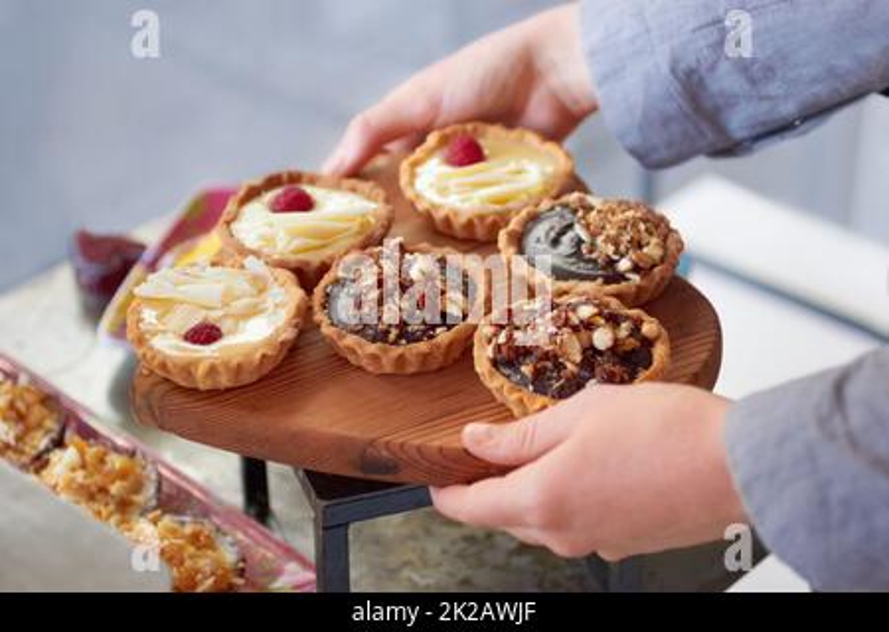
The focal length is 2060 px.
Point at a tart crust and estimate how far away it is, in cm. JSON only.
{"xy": [544, 401], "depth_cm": 88.6}
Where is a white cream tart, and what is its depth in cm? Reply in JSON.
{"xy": [216, 322], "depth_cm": 94.2}
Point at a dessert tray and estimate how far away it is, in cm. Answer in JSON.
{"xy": [384, 403], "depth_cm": 91.3}
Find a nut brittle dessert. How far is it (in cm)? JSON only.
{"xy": [101, 480], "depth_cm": 99.9}
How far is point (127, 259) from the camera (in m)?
1.224
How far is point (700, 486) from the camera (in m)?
0.836
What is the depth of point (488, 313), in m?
0.954
